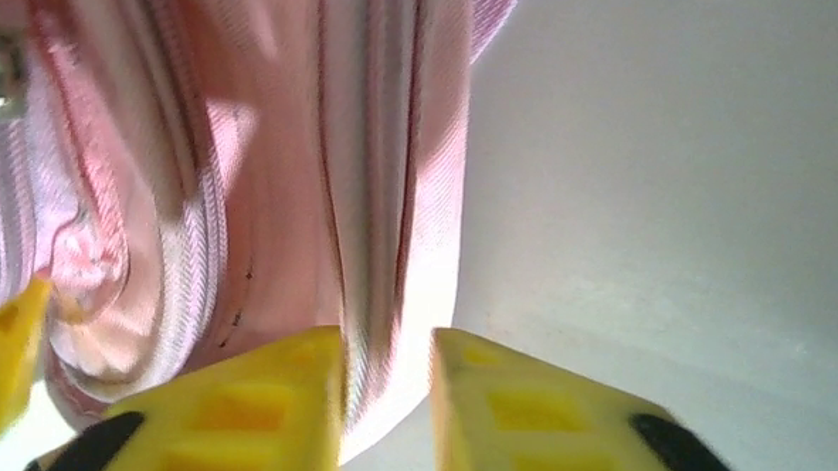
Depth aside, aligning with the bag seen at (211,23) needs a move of 0.032 meters left and 0.049 meters up.
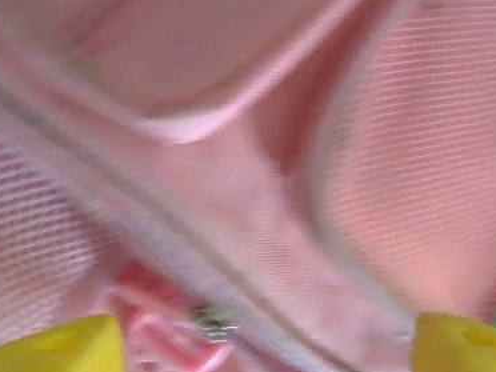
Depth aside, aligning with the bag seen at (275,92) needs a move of 0.002 meters right and 0.025 meters up.
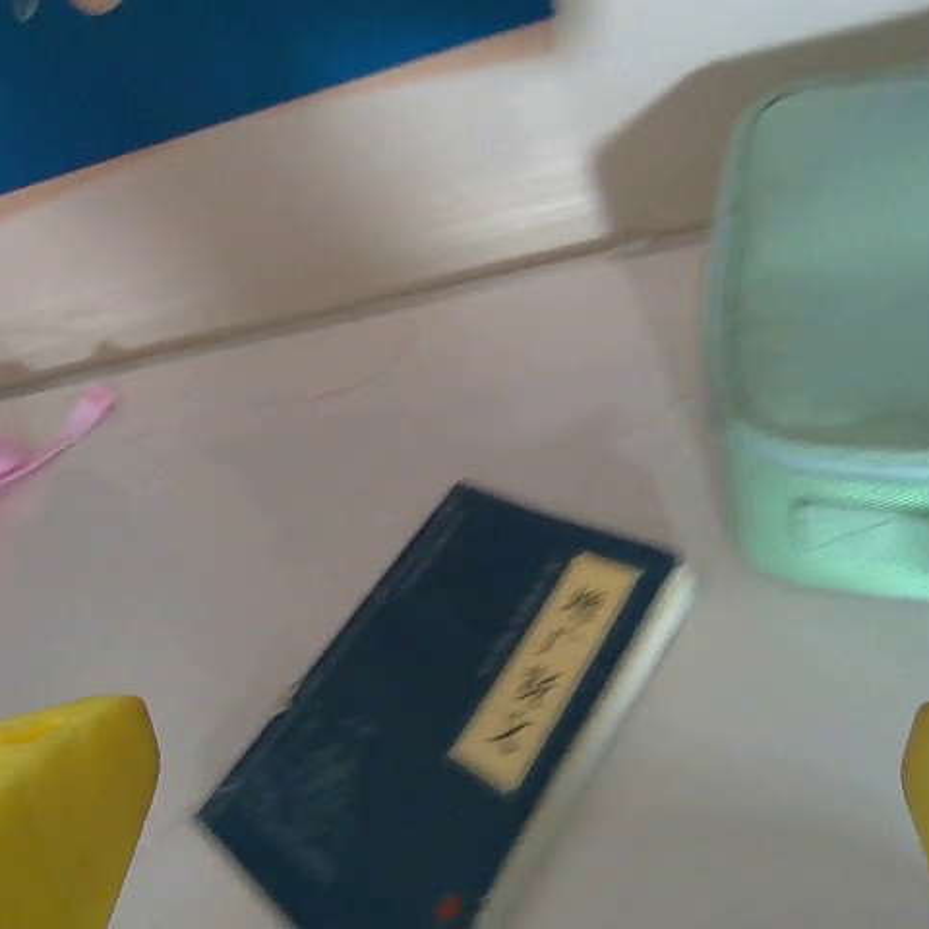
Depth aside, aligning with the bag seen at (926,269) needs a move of 0.135 meters right and 0.016 meters up.
